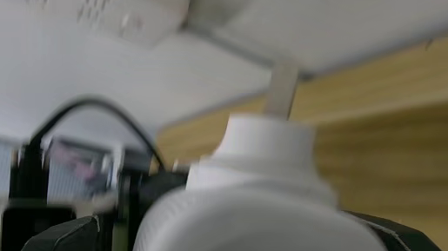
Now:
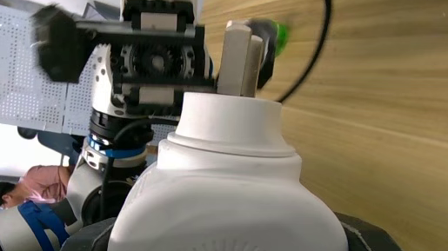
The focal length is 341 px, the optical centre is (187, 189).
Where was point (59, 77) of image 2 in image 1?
moved
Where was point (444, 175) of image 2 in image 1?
out of view
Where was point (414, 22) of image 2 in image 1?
[328, 168]
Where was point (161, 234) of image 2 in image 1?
moved
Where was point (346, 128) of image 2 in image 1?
out of view
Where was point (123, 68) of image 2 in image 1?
moved
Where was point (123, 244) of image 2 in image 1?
moved
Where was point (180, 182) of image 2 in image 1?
moved
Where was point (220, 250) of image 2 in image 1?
moved
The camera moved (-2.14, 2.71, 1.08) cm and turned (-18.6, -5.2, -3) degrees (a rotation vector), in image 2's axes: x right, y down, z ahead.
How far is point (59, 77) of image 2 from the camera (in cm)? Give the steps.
In image 1: it moved, so can't triangulate
Estimated depth ≈ 17.5 cm
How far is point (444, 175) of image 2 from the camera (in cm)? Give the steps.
In image 1: out of view, so can't triangulate
Estimated depth ≈ 24.9 cm
